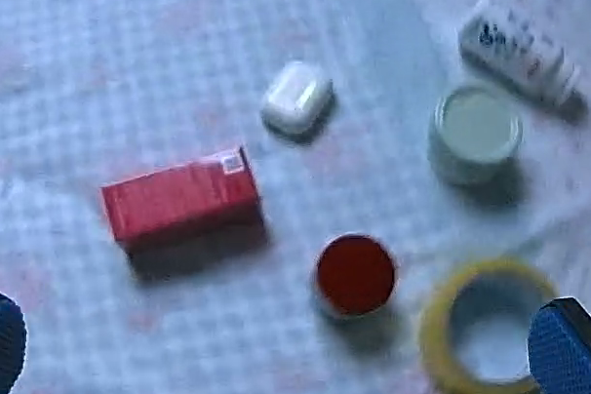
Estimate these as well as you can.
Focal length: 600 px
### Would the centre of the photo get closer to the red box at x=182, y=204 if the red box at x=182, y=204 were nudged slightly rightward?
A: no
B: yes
B

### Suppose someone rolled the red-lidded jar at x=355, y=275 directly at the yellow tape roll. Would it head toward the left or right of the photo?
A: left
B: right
B

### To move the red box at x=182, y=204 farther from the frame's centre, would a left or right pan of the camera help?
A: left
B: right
B

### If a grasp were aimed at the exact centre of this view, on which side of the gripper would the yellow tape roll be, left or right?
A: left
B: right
B

